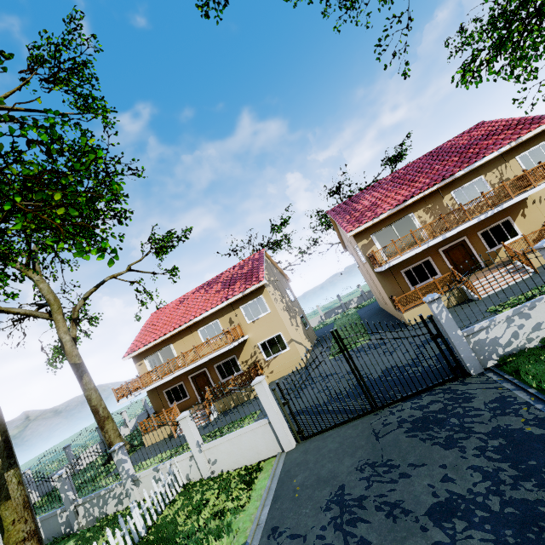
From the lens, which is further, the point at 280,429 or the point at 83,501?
the point at 83,501

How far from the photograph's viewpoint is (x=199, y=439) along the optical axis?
1013 cm

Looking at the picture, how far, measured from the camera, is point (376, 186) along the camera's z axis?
22344 mm

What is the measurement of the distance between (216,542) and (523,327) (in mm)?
10068

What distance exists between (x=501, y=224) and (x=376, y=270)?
7941 millimetres

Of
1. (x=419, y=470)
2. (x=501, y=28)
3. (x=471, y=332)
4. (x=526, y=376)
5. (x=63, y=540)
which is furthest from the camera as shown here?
(x=501, y=28)

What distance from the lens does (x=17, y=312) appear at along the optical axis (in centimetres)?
2169

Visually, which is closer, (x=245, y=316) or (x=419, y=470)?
(x=419, y=470)

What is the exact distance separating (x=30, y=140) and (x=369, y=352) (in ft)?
51.7

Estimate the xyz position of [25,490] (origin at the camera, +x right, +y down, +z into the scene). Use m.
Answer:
(-7.34, 6.50, 8.11)

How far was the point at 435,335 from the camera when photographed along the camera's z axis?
8.41m

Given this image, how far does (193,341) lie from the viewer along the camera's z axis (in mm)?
21438

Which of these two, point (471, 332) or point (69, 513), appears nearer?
point (471, 332)

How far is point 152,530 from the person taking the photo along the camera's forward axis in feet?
26.5

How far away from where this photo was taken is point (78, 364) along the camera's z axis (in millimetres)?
21328

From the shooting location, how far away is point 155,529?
8164mm

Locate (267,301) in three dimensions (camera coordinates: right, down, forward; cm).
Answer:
(-35, 216, 2008)

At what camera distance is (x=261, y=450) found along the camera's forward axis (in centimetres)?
950

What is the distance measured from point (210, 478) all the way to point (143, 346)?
1457 cm

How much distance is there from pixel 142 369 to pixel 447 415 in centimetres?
2216

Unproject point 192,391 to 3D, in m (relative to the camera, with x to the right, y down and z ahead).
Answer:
(-6.31, 9.31, 21.36)

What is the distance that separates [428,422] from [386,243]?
19.3m

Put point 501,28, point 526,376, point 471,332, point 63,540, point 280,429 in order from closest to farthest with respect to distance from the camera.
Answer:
point 526,376
point 471,332
point 280,429
point 63,540
point 501,28
